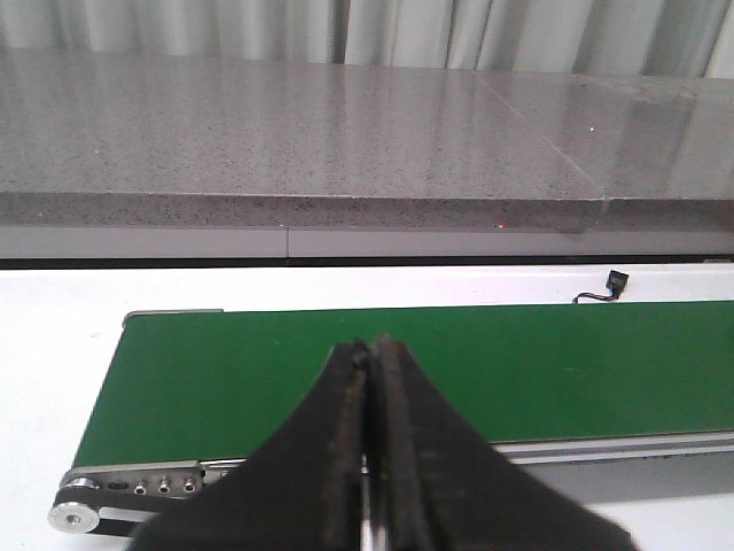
Work out which of point x=490, y=394 and point x=579, y=282 is closer to the camera.
=> Point x=490, y=394
What distance is point x=685, y=290 from the camera at? (in centimetres) No need to be exact. Spell it out.
=> Sixty-eight centimetres
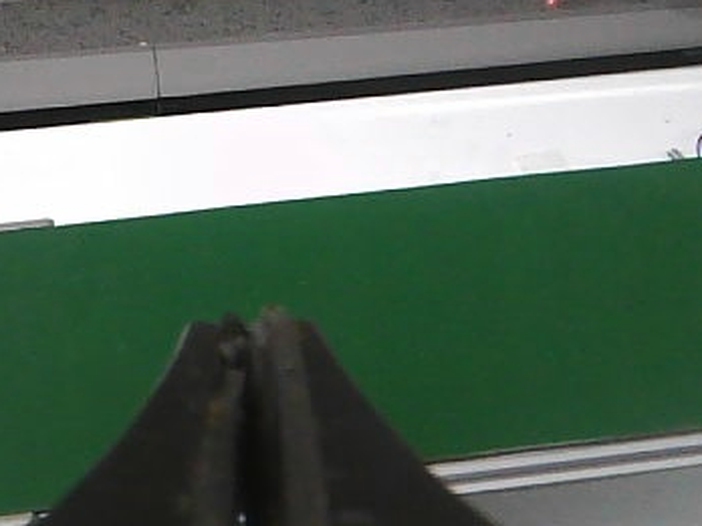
Work out which of point x=469, y=33 and point x=533, y=232 is closer to the camera.
=> Point x=533, y=232
What distance is point x=202, y=287 from the camera at? (in centimetres) No need to be exact. Spell it out.
=> Forty-three centimetres
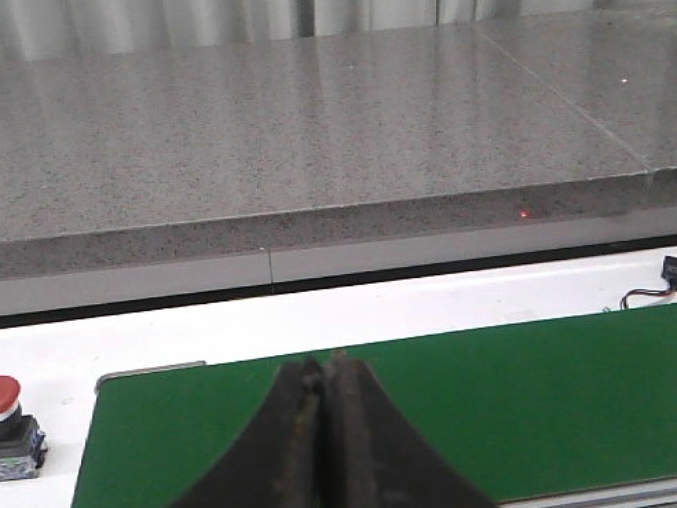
Work out which of point x=229, y=371 and point x=449, y=103 is closer to the camera.
=> Point x=229, y=371
What distance is point x=439, y=331 from the camera at? (in centimetres) No need to be exact. Spell it out.
=> Sixty-two centimetres
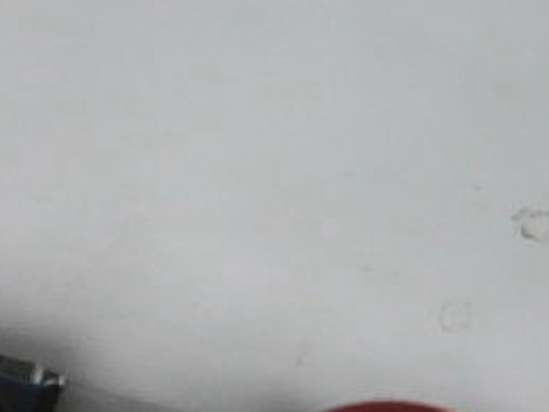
What distance is point x=336, y=212 from the camera at? (in centimetres) No need to be exact. Spell it out.
=> Nineteen centimetres
